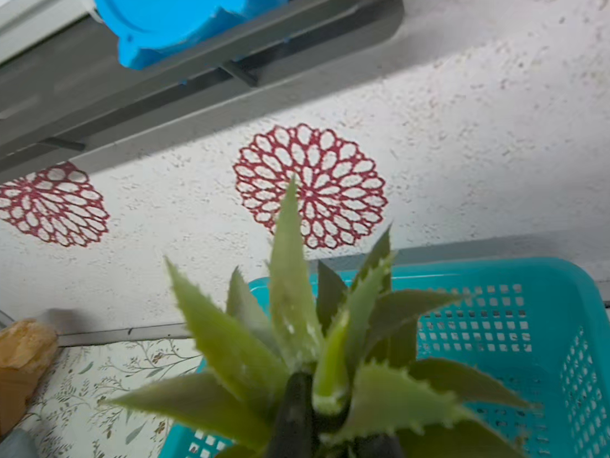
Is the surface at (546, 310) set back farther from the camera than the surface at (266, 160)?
no
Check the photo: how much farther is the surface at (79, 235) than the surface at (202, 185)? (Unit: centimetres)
12.3
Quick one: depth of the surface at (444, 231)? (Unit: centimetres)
40.6
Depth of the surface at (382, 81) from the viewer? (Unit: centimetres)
30.0
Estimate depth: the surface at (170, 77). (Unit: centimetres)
18.8
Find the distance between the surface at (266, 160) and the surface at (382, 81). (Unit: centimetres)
14.8
